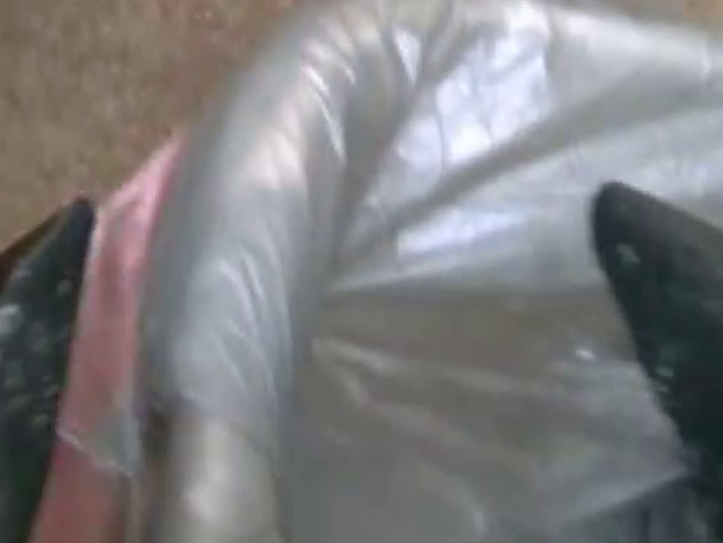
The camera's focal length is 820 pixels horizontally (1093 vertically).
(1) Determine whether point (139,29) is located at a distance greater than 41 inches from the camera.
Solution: No
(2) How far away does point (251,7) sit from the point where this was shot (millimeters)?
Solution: 489 millimeters
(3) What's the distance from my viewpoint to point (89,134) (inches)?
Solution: 17.1 inches
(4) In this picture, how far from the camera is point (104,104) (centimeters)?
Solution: 44.2 centimeters
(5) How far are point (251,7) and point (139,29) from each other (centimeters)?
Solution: 7.0 centimeters
